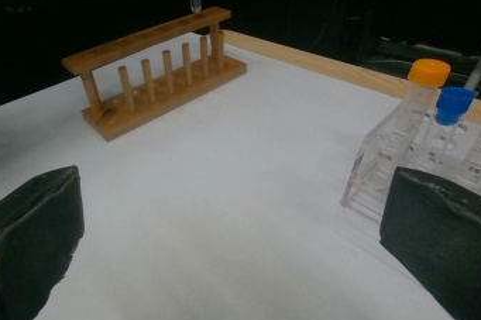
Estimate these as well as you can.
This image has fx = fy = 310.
### the wooden tube rack, width
Around 9.9 cm.

### Which has the bigger maximum extent, the wooden tube rack or the blue cap?
The wooden tube rack.

### How long would a straight line from the blue cap @ column 456, row 96 to the wooden tube rack @ column 117, row 114 be?
Around 32.4 cm.

